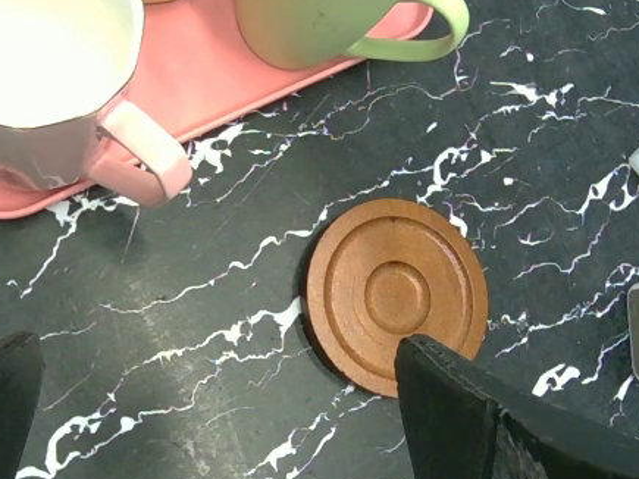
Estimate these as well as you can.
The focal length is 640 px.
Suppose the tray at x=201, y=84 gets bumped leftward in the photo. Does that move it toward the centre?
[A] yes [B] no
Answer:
B
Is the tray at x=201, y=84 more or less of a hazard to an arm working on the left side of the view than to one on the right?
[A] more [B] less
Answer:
A
